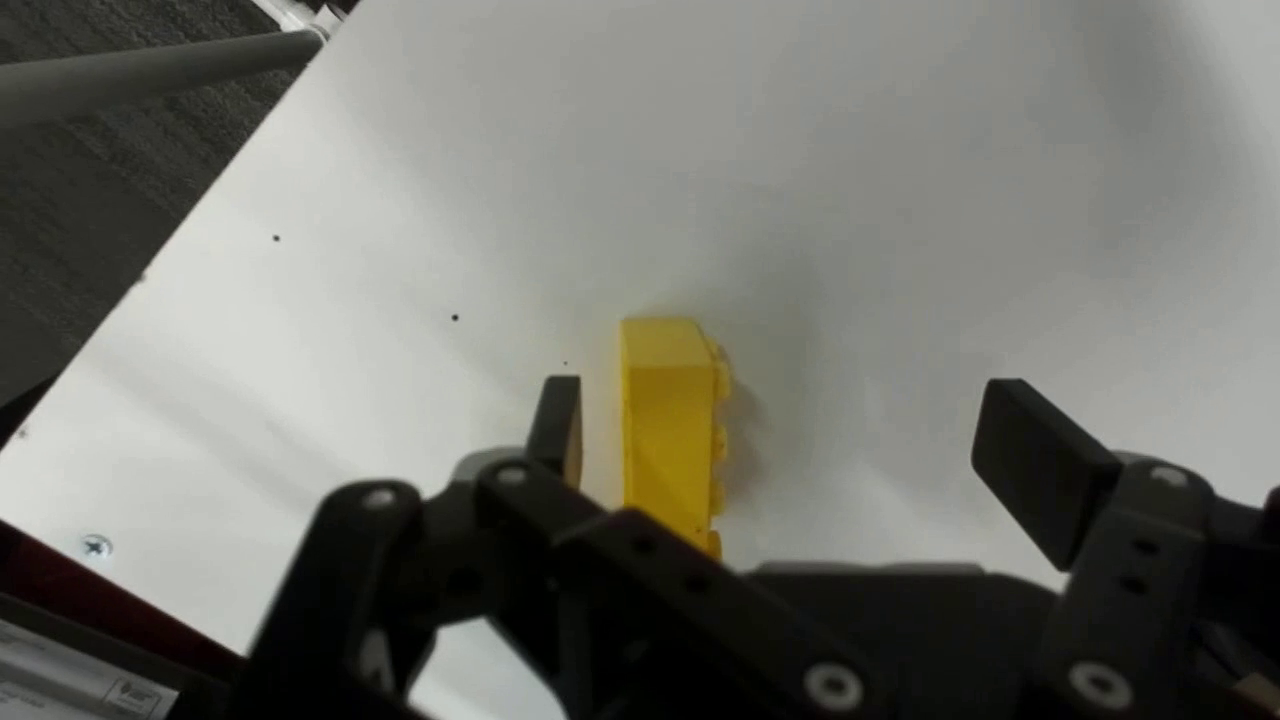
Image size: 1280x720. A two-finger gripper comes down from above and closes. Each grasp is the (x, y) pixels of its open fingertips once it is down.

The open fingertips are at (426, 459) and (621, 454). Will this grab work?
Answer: No

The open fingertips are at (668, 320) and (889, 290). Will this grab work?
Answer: No

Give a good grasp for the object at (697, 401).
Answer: [[579, 407], [755, 401]]

